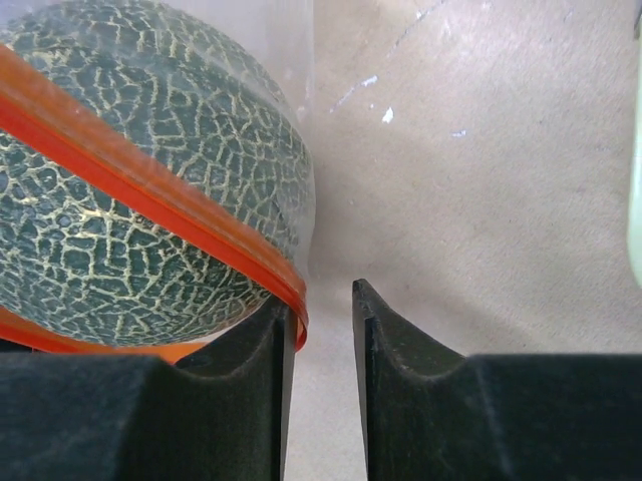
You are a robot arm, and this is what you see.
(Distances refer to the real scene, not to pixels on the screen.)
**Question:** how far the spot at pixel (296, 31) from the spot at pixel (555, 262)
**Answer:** 7.2 inches

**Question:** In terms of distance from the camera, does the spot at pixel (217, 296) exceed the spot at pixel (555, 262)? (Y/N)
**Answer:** N

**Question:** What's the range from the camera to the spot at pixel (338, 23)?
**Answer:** 8.3 inches

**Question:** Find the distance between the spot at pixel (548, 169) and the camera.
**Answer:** 6.2 inches

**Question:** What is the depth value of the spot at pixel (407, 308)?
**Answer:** 7.5 inches

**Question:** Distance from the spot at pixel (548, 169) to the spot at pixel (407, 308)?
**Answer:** 3.4 inches

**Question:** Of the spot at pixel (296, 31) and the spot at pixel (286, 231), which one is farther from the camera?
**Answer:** the spot at pixel (296, 31)

